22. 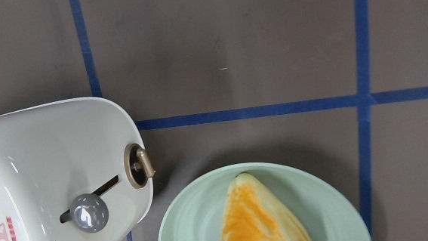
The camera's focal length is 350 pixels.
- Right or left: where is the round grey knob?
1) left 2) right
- 1
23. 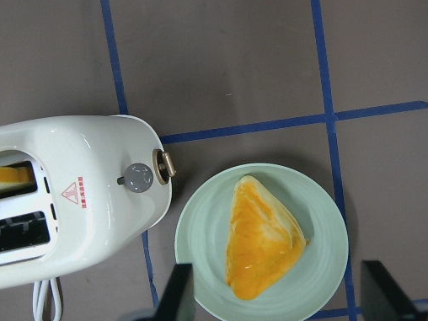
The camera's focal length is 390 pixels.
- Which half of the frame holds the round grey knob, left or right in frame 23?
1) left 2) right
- 1
